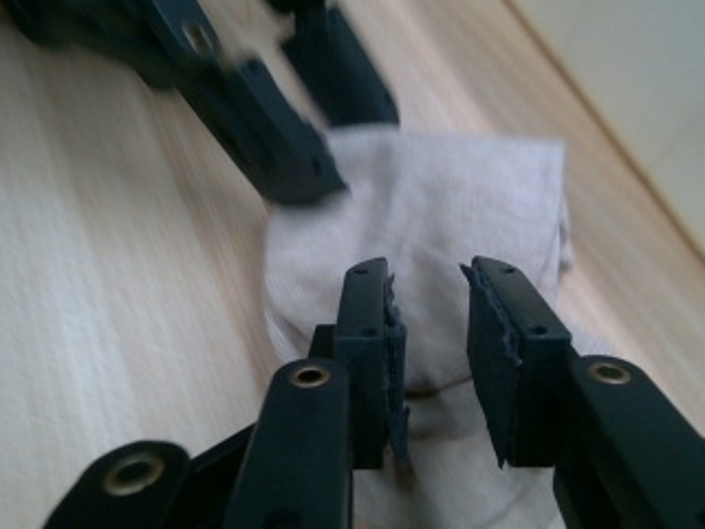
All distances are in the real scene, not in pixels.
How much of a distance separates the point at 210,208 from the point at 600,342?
0.120 metres

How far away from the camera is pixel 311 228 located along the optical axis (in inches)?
4.36

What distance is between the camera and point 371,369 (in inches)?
2.65

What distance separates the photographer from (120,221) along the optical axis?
0.138 metres

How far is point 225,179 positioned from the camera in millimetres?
148

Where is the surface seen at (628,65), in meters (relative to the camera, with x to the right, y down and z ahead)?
(0.091, -0.066, 0.150)

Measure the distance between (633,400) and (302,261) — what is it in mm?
71

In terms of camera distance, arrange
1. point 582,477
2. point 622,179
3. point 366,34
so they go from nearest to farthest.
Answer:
point 582,477 < point 622,179 < point 366,34

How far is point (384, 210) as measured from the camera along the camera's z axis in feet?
0.351

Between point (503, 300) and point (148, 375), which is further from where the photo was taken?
point (148, 375)

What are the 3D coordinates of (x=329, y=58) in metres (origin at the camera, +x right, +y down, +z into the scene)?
(-0.006, -0.057, 0.132)

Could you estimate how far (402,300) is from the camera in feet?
0.333

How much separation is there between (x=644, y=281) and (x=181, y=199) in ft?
0.471

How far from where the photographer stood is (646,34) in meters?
0.140

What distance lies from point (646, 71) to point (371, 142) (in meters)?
0.098

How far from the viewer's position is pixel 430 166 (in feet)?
0.355

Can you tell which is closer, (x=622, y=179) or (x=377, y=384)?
(x=377, y=384)

